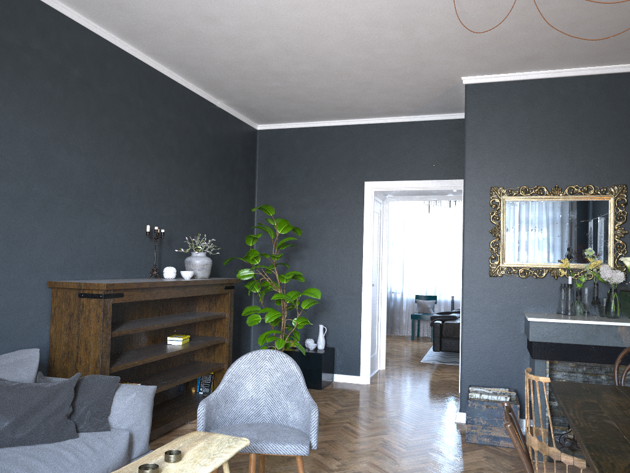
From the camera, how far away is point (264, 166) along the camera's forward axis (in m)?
6.62

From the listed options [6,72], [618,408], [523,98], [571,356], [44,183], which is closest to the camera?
[618,408]

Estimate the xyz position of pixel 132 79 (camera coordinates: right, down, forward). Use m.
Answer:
(-1.45, -1.32, 4.35)

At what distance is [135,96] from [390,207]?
7.03 m

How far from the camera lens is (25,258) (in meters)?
3.37

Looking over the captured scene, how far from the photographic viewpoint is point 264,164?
6.63 m

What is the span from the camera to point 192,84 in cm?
519

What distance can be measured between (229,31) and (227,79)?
105 cm

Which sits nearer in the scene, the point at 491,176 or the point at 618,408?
the point at 618,408

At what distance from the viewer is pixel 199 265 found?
4.76 metres

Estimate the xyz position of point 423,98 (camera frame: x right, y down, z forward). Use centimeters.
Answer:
(108, -146, 544)

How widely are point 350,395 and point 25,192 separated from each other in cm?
358

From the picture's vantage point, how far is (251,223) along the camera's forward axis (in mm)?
6540

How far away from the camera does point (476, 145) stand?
15.7 ft

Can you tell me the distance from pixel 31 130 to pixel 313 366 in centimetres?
356

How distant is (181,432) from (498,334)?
2717mm

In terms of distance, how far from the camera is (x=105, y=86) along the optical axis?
13.3 feet

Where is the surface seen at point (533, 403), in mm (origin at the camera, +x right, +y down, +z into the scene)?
(988, 717, 2471)

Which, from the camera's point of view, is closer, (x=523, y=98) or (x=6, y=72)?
(x=6, y=72)

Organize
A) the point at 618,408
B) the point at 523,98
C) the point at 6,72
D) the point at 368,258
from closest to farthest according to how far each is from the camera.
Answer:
the point at 618,408 < the point at 6,72 < the point at 523,98 < the point at 368,258

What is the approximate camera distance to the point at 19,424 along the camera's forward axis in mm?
2568

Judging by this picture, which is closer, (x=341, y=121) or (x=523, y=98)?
(x=523, y=98)

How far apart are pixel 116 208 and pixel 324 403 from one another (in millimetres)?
2614
